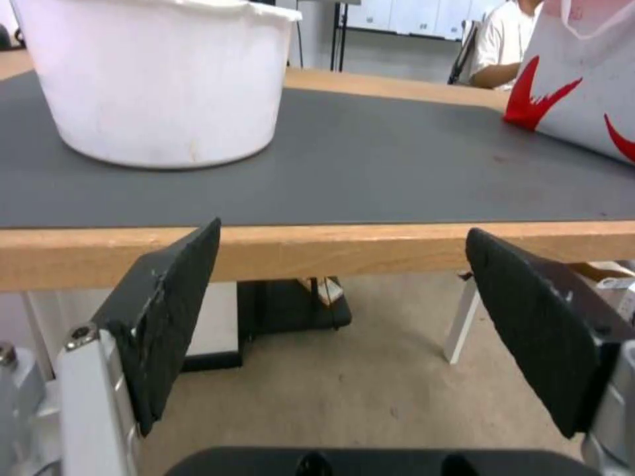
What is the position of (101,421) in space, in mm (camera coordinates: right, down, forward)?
(-41, 26, 61)

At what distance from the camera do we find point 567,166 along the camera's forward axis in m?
0.408

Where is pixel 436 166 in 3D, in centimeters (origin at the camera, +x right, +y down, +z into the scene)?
(13.3, -6.1, 35.6)

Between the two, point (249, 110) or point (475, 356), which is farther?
point (475, 356)

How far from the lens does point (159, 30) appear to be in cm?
21.3

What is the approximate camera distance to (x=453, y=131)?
1.553ft

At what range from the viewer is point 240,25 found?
0.239m

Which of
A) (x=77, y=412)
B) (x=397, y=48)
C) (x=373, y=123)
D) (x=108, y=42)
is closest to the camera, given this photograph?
(x=77, y=412)

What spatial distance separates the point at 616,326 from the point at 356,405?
3.470 feet

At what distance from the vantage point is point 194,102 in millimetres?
247

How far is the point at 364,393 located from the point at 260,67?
0.987 meters

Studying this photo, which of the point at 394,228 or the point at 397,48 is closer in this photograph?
the point at 394,228

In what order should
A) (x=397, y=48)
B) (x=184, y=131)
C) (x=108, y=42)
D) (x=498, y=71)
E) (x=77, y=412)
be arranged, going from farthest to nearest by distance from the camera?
(x=397, y=48) → (x=498, y=71) → (x=184, y=131) → (x=108, y=42) → (x=77, y=412)

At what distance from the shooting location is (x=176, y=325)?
0.095 metres

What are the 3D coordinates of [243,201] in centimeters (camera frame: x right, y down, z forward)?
(-5.7, -2.2, 25.1)

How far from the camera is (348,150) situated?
1.188 feet

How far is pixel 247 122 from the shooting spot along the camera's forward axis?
0.285 m

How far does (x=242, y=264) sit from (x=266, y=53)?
136 millimetres

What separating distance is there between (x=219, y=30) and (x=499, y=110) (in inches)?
24.24

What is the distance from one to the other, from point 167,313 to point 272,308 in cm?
119.6

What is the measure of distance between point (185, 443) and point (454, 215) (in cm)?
91.7

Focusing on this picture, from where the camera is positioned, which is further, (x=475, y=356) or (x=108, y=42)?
(x=475, y=356)

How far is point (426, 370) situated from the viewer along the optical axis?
1.202 metres
